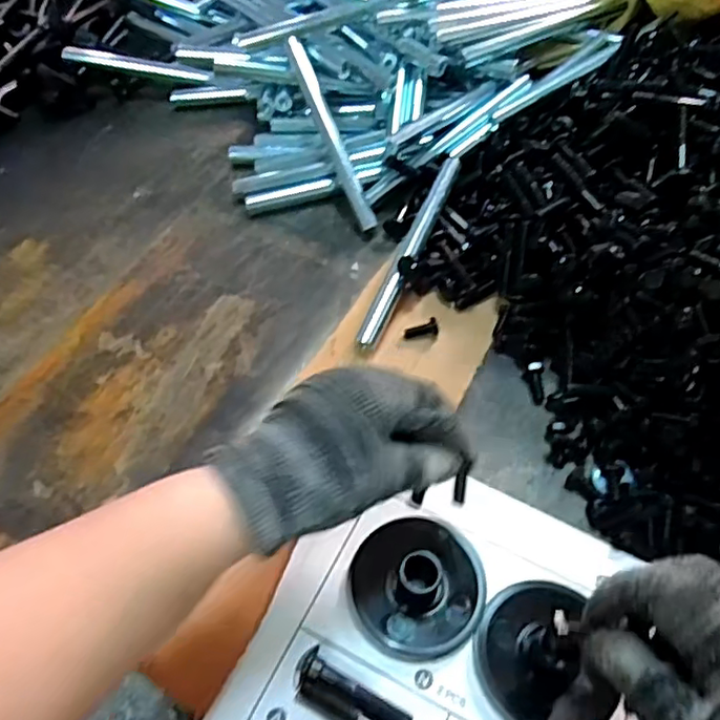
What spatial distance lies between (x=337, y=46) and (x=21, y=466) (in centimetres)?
42.1

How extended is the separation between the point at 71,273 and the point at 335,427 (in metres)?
0.34

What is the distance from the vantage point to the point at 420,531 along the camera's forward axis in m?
0.35

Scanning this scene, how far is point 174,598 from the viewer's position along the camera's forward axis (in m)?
0.25

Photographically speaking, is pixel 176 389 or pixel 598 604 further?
pixel 176 389

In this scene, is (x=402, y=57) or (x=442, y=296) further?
(x=402, y=57)

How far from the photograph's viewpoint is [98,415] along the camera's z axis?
428mm

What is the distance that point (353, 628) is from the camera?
0.33 meters

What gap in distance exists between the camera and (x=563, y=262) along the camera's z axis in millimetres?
418

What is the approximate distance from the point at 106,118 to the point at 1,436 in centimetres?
35.9

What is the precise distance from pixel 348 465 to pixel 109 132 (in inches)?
19.70

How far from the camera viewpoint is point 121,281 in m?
0.50

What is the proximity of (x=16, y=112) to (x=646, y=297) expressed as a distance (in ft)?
2.00

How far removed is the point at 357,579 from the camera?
1.126ft

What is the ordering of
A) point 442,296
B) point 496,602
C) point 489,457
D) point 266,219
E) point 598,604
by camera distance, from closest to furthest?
point 598,604, point 496,602, point 489,457, point 442,296, point 266,219

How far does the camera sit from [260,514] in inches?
9.96

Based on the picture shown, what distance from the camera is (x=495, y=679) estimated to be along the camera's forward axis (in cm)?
31.7

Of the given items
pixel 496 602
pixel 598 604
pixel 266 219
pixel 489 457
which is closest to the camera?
pixel 598 604

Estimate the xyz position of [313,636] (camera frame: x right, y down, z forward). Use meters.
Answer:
(-0.024, 0.143, 0.329)

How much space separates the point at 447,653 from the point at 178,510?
16.6 centimetres

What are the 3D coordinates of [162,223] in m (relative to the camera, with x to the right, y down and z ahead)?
(-0.166, -0.115, 0.534)

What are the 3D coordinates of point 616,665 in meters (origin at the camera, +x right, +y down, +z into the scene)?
(0.099, 0.119, 0.246)
